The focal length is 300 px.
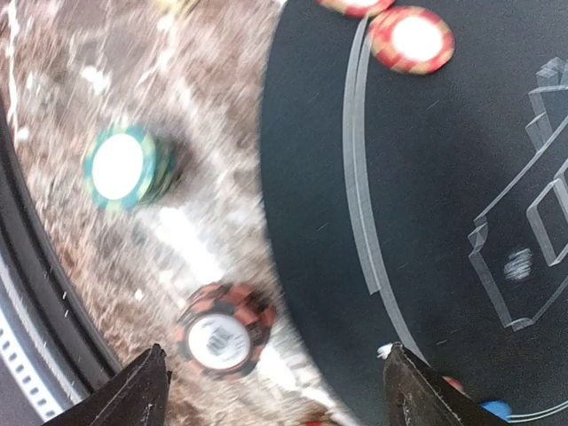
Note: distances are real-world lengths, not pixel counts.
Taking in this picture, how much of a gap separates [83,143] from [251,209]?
0.366 ft

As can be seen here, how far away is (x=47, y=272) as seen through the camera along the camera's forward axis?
0.16 metres

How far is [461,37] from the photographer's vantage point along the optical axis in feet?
0.45

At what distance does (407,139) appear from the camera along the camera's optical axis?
142mm

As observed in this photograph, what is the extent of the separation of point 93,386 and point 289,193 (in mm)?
183

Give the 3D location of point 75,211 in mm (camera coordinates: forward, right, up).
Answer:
(157, -121, 1)

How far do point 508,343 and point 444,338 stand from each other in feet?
0.17

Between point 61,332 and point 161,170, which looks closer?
point 161,170

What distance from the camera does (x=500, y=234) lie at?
0.458 feet

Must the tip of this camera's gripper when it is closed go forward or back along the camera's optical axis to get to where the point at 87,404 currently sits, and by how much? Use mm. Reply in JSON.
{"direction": "back", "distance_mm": 38}

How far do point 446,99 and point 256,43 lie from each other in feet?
0.36

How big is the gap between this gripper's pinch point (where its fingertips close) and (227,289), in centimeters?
5.6

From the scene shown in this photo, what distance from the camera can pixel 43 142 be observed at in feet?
0.52

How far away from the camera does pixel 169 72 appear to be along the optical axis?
15.1cm

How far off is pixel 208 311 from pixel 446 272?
0.12 m

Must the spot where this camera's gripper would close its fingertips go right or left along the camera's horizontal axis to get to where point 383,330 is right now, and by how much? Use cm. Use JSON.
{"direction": "right", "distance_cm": 5.6}

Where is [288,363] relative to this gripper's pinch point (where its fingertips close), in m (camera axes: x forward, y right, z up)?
(0.057, 0.007, -0.029)

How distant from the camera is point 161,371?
0.09 meters

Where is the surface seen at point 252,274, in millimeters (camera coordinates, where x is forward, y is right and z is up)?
(151, -12, -31)

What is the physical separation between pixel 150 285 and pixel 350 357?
0.12 meters

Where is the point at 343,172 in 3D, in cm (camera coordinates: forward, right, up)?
(14.5, 3.3, 2.0)

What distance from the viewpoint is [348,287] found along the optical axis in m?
0.15

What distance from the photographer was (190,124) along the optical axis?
0.15m
